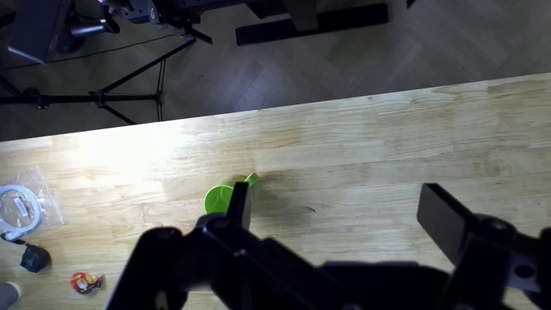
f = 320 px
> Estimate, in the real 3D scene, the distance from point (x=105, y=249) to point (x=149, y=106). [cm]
82.3
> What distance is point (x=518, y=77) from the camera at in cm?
59.2
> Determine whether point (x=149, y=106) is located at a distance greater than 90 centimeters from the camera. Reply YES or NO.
YES.
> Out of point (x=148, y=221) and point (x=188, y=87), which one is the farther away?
point (x=188, y=87)
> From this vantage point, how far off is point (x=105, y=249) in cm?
81.3
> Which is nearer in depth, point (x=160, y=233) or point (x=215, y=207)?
point (x=160, y=233)
